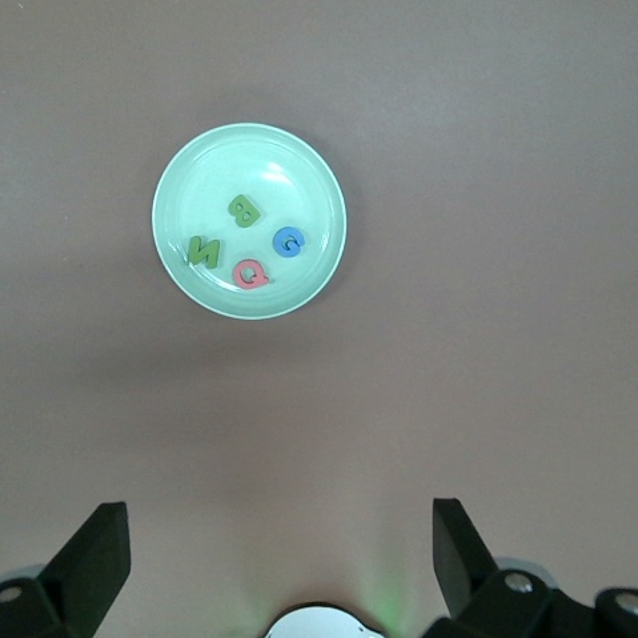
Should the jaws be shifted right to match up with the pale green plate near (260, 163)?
no

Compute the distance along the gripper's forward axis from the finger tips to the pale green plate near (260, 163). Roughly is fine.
0.39 metres

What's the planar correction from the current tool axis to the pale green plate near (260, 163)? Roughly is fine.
0.04 metres left / 0.18 metres up

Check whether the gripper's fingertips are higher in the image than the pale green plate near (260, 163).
no

